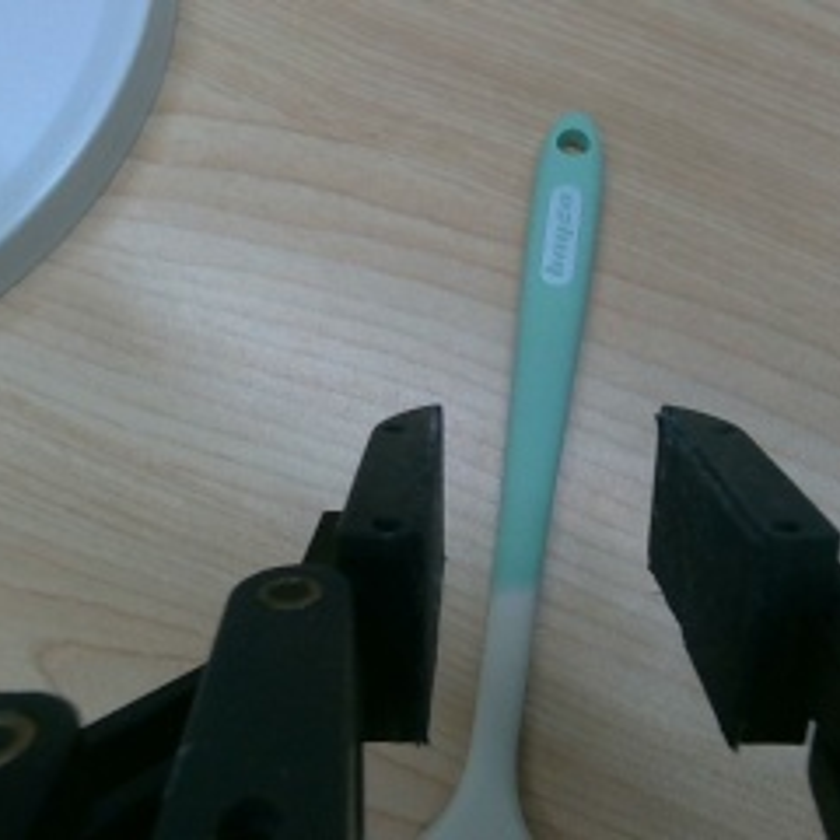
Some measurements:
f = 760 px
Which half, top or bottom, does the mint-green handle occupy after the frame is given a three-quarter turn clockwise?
top
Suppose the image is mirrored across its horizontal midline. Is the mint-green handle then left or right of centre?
right
